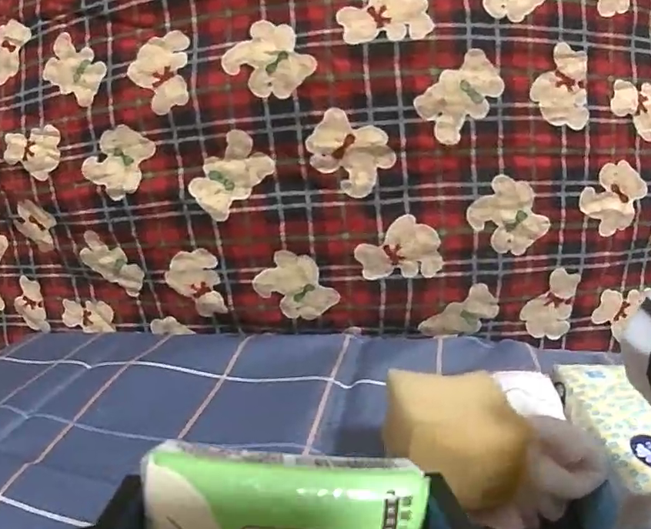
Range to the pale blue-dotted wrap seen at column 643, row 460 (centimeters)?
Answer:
17.2 centimeters
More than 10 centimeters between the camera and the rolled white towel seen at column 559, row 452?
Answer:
yes
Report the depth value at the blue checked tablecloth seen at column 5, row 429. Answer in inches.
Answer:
11.0 inches
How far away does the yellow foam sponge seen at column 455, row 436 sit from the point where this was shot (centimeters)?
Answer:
17.1 centimeters
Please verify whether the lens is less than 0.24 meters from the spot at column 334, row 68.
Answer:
no
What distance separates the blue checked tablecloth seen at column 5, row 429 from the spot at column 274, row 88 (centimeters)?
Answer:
34.3 centimeters
